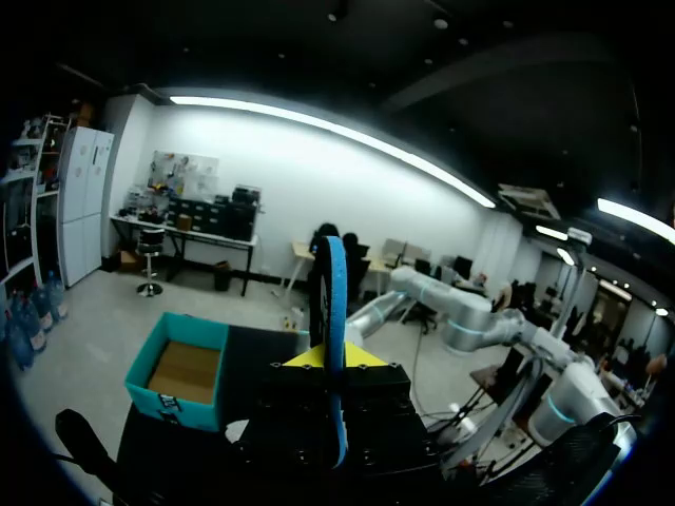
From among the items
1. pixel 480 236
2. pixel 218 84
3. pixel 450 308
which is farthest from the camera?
pixel 480 236

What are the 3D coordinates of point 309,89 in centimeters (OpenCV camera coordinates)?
(-38.9, -228.9, 235.0)

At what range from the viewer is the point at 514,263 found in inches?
190.15

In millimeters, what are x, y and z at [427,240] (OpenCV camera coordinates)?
(1706, -342, 4018)

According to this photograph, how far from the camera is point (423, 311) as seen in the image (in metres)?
3.344

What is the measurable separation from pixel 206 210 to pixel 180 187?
766mm

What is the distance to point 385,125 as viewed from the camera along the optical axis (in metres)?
2.794

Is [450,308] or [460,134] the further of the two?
[460,134]

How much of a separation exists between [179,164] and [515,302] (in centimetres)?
761.8

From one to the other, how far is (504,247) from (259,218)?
496.9 centimetres

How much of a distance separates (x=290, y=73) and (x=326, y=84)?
0.536 m

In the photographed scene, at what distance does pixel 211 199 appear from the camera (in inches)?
96.87

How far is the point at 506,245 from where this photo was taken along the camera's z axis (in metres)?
3.998

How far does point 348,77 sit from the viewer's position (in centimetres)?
230.8

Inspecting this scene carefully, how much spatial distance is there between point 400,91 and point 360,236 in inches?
91.07

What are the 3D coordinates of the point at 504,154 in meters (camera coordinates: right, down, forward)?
(2.883, -1.811, 2.747)

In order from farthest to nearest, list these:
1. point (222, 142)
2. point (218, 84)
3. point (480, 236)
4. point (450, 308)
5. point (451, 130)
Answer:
point (480, 236) > point (451, 130) > point (222, 142) > point (218, 84) > point (450, 308)

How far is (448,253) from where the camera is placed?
13.900ft

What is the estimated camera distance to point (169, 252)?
2.781 m

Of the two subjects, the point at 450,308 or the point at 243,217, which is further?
the point at 243,217

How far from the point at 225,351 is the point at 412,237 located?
3.754m

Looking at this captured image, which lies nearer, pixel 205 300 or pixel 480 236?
pixel 205 300

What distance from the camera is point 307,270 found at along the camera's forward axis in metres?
3.501
